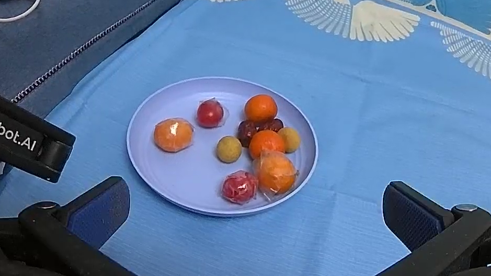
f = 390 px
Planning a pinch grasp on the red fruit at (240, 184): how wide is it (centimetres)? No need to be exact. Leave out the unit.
3
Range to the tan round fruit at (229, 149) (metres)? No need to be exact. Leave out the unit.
0.39
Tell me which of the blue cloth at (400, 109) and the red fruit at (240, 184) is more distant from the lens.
blue cloth
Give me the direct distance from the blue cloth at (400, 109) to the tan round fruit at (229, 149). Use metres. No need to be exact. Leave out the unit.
0.25
